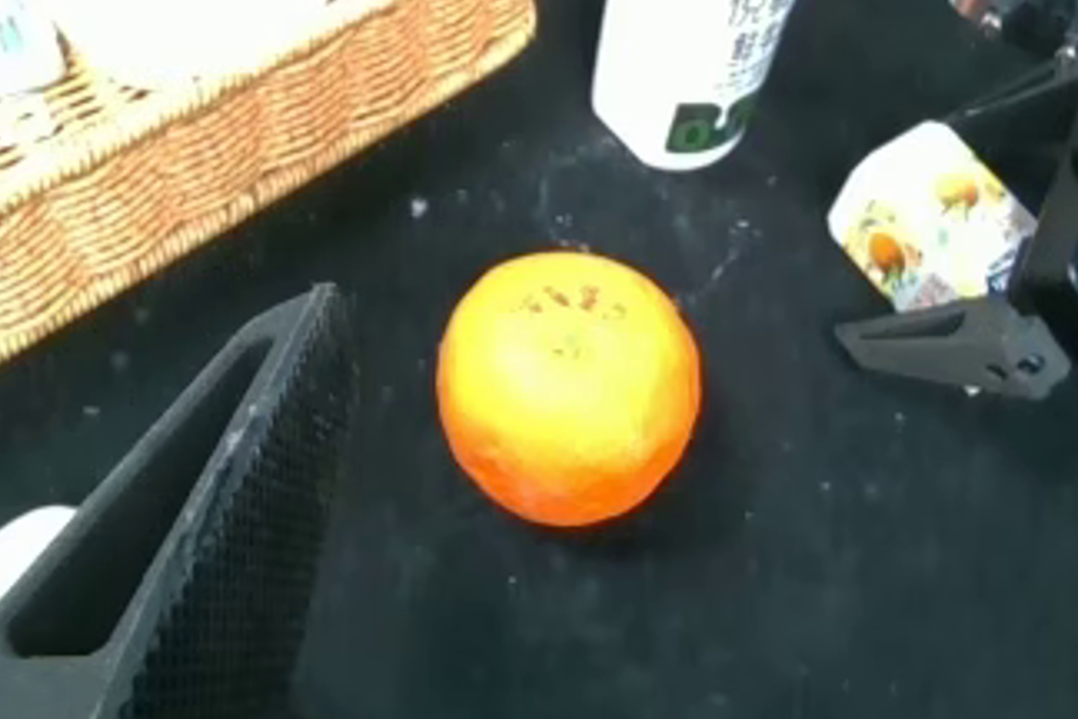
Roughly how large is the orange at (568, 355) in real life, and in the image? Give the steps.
Real span ≈ 7.2 cm
Edge pixels: (568, 254), (568, 524)
Span in the image = 524 - 254 = 270 px
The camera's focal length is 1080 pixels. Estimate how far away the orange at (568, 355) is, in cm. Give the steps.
Depth = focal length * real span / span in the image = 1080 * 7.2 / 270 = 28.8 cm
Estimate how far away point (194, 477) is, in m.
0.091
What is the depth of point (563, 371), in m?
0.269
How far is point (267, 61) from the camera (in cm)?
30.1
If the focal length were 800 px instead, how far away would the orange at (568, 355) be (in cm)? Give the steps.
Depth = focal length * real span / span in the image = 800 * 7.2 / 270 = 21.3 cm
